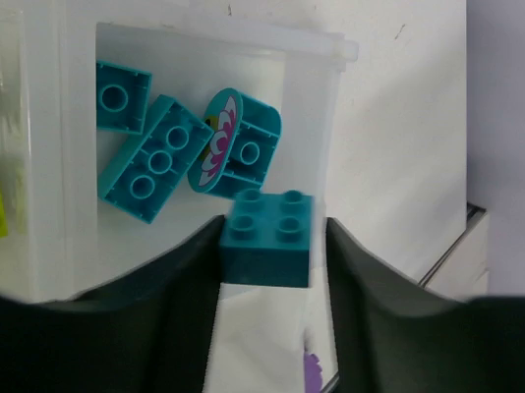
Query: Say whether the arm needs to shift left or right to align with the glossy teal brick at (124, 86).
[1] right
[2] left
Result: [2]
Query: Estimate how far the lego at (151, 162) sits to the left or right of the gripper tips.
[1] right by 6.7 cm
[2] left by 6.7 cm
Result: [2]
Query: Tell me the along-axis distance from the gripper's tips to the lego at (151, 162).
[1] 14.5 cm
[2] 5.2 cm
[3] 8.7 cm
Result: [2]
